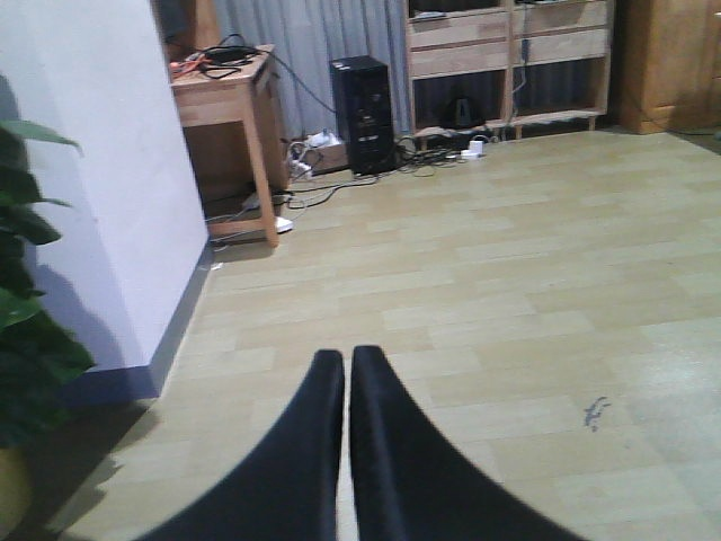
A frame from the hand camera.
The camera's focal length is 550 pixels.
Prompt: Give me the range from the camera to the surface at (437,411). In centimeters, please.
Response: 140.8

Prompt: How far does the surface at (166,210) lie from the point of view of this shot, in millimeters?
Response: 1856

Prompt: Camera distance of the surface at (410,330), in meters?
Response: 1.739

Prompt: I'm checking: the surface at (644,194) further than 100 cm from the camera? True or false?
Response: true

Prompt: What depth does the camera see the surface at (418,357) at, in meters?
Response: 1.613

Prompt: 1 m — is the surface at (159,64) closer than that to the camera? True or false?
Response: false

